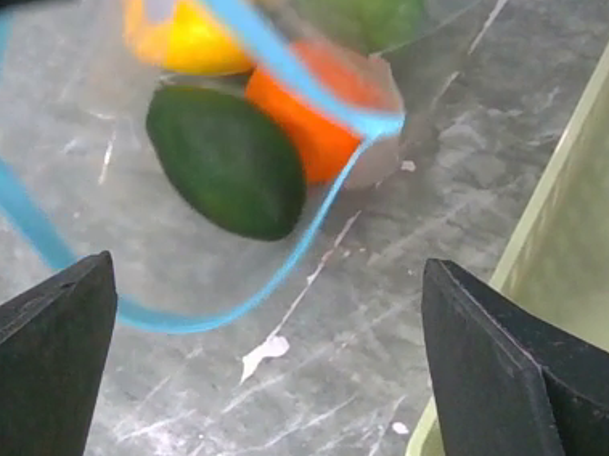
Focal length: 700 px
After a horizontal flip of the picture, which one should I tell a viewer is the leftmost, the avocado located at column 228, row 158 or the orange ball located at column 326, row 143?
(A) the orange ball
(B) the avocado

(A) the orange ball

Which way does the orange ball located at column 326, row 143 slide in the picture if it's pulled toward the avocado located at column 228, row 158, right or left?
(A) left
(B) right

(A) left

